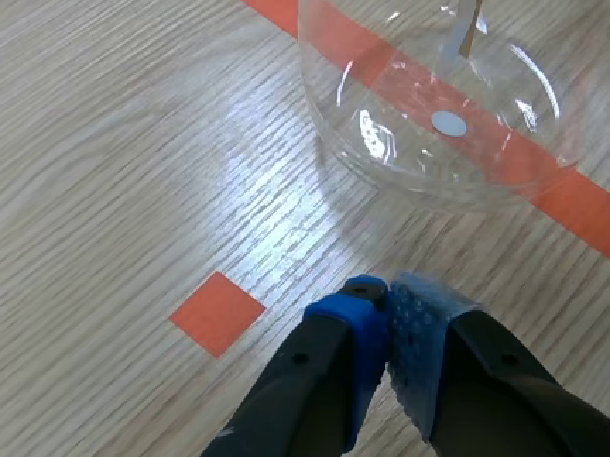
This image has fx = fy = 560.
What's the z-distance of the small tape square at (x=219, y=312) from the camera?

159 mm

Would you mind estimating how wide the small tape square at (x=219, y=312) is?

19 mm

